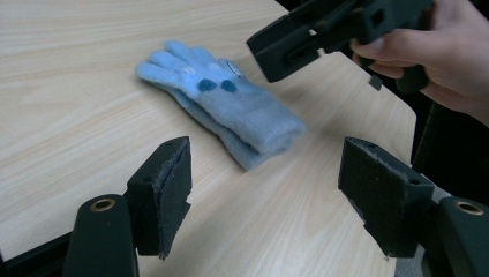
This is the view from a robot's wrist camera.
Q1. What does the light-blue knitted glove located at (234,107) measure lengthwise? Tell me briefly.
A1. Maybe 12.9 cm.

